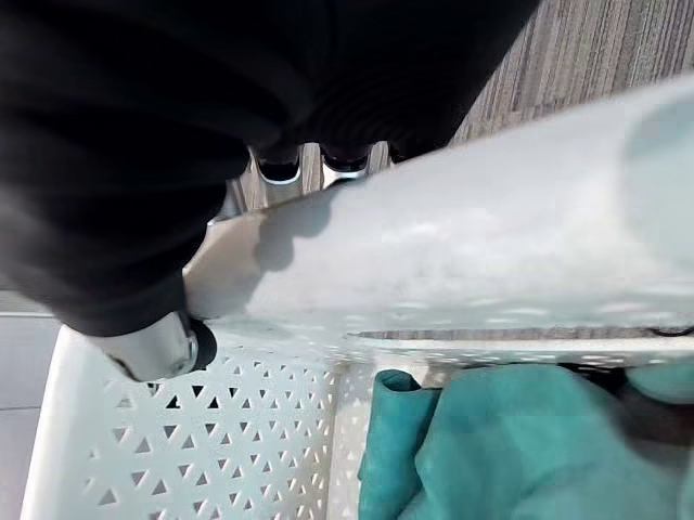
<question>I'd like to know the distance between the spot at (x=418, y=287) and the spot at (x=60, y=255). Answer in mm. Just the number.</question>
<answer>57</answer>
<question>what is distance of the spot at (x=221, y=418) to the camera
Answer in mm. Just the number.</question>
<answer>157</answer>
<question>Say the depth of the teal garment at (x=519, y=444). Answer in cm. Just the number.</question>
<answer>13.6</answer>
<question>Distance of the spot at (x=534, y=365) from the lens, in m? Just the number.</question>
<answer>0.145</answer>
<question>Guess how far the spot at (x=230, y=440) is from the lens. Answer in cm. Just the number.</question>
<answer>16.1</answer>
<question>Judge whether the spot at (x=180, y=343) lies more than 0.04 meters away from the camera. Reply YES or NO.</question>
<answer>YES</answer>
